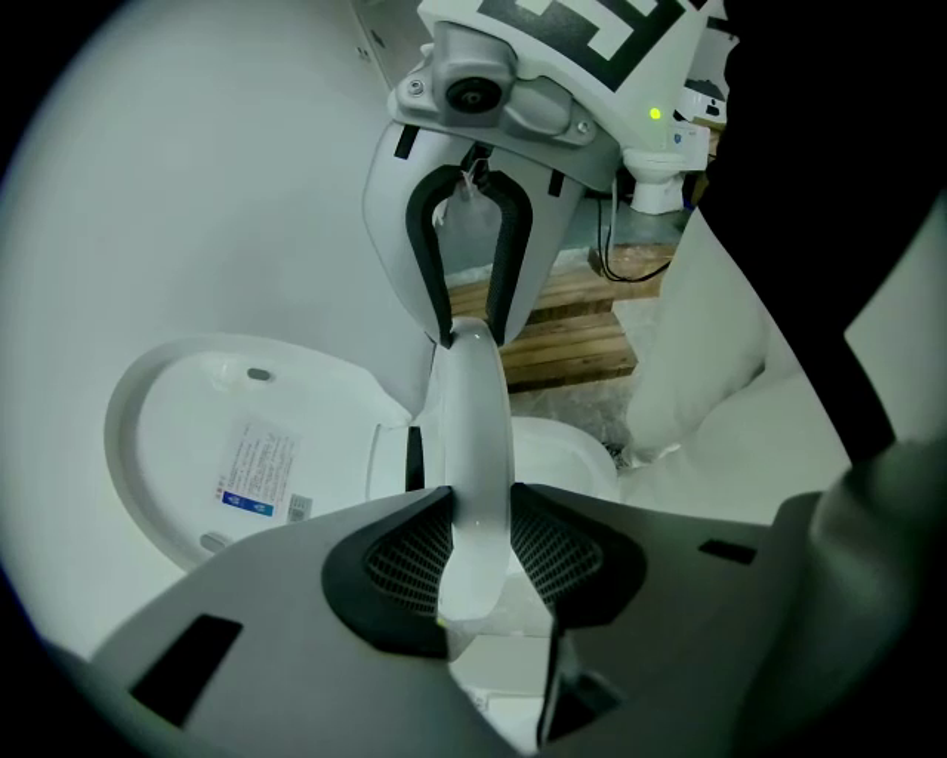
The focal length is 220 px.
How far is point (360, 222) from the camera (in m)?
0.711
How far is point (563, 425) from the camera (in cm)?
56.0
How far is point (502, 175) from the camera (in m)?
0.078
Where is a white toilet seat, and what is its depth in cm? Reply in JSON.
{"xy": [477, 431], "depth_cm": 10.1}
